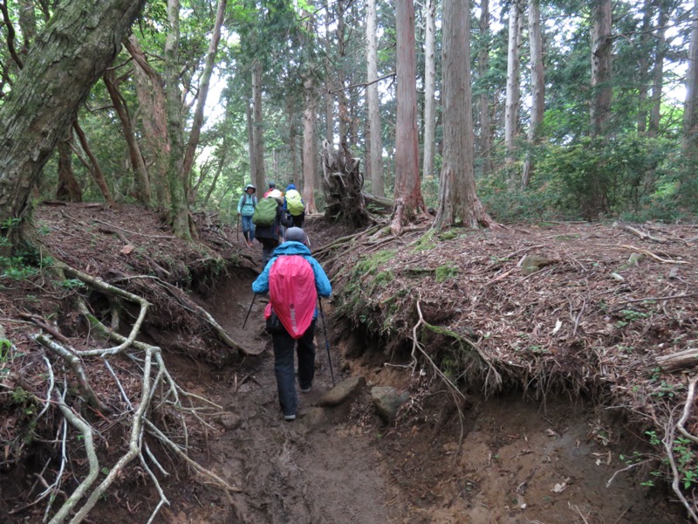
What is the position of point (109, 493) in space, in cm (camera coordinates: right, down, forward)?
(-157, 152, 243)

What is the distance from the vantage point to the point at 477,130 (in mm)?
30609

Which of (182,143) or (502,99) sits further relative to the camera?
(502,99)

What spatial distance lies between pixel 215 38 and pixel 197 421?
8.33 meters

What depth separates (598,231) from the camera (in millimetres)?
6398

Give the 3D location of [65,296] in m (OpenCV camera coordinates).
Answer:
(-2.70, 0.33, 3.53)

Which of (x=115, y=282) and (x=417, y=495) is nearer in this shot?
(x=417, y=495)

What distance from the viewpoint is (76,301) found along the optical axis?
3650 mm

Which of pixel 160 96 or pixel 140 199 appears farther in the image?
pixel 140 199

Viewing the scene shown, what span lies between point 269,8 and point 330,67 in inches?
320

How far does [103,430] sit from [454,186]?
6.39m

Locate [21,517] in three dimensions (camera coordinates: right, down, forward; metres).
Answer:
(-1.77, 1.38, 2.00)

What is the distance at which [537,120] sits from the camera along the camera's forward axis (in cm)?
1387

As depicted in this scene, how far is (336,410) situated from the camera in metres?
4.82

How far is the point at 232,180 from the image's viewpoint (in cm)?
2858

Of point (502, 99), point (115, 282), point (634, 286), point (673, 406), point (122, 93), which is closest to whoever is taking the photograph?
point (673, 406)

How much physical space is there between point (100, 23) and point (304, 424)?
4.73 meters

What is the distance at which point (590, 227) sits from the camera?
6965 millimetres

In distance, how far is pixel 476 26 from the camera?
79.0 ft

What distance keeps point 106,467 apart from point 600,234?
712 centimetres

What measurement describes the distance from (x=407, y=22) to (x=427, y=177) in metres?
8.37

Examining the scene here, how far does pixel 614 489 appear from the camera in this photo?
249 cm

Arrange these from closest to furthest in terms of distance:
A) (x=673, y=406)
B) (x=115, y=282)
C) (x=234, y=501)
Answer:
(x=673, y=406) < (x=234, y=501) < (x=115, y=282)
